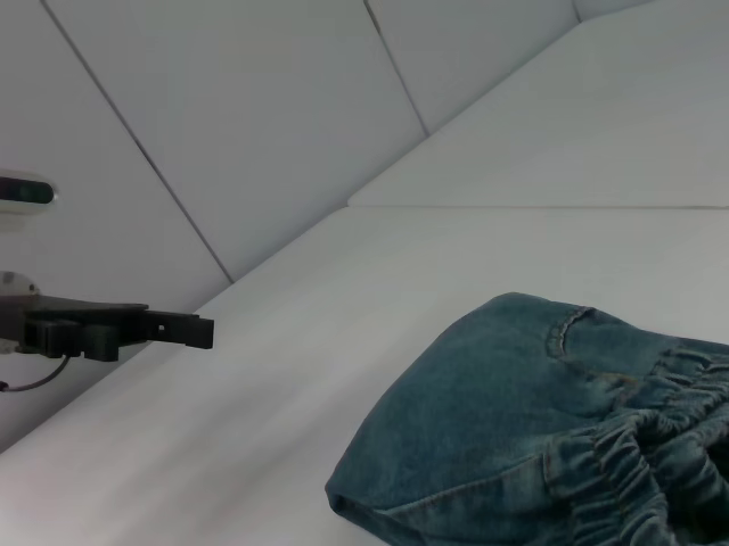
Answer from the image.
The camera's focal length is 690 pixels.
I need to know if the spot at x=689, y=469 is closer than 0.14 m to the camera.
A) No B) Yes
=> A) No
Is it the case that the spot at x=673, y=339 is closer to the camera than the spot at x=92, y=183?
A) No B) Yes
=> B) Yes
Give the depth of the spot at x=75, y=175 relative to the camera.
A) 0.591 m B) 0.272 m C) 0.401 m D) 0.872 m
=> D) 0.872 m
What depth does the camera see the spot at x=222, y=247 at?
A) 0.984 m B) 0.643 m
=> A) 0.984 m
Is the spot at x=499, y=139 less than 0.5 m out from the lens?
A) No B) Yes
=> A) No
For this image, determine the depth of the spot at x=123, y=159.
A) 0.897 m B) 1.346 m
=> A) 0.897 m
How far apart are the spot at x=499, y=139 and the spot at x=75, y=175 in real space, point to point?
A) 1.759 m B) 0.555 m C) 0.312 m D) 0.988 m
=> B) 0.555 m
